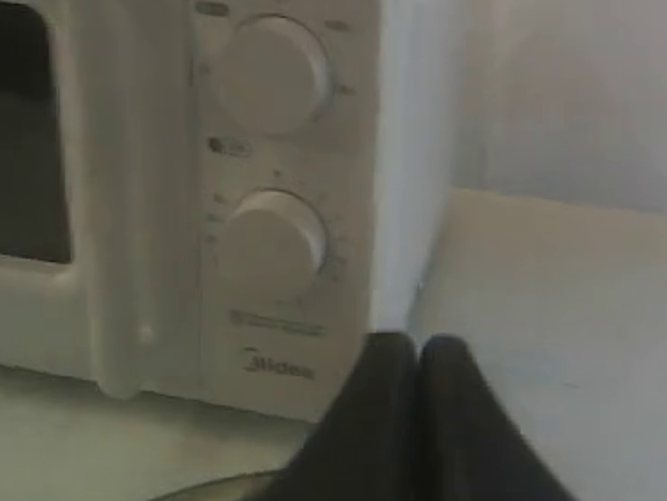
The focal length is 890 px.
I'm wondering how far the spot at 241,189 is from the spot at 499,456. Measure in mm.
Close to 292 mm.
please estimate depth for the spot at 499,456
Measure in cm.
Depth: 8.7 cm.
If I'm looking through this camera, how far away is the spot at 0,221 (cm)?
43.0 cm from the camera.
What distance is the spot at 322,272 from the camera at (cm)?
Looks like 38.5 cm.
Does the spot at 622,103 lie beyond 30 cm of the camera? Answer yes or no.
Yes.
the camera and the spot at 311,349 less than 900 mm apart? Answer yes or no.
Yes.
